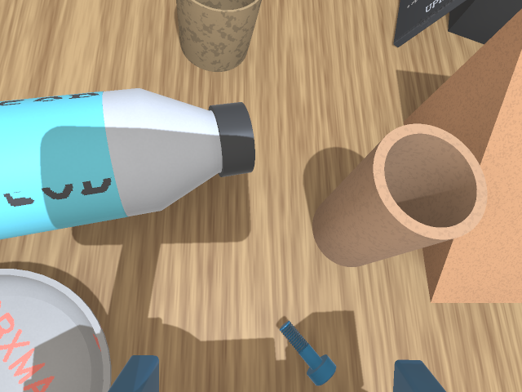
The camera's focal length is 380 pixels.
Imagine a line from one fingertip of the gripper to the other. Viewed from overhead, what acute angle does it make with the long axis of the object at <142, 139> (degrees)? 15
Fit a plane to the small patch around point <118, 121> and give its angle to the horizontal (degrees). 2
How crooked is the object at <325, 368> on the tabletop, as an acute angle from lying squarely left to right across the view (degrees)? 49
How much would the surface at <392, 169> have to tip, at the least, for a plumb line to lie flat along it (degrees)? 1
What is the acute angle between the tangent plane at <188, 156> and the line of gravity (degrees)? 46
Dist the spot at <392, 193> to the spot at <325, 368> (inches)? 3
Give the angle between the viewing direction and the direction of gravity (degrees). 22
